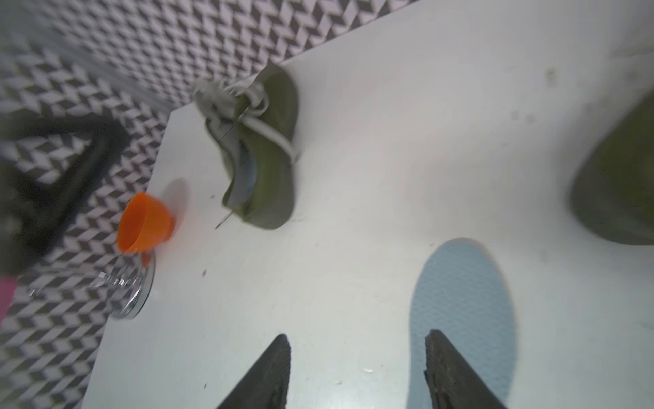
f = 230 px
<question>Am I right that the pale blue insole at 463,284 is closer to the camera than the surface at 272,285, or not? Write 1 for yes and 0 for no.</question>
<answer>1</answer>
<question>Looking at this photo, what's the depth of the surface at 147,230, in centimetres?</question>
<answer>roughly 40.1cm</answer>
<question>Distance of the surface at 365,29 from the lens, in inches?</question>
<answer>roughly 13.5in</answer>
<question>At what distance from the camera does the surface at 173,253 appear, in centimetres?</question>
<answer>roughly 41.7cm</answer>
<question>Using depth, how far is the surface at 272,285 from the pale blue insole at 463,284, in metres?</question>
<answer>roughly 0.217m</answer>
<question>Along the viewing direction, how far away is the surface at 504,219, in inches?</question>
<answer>roughly 7.7in</answer>
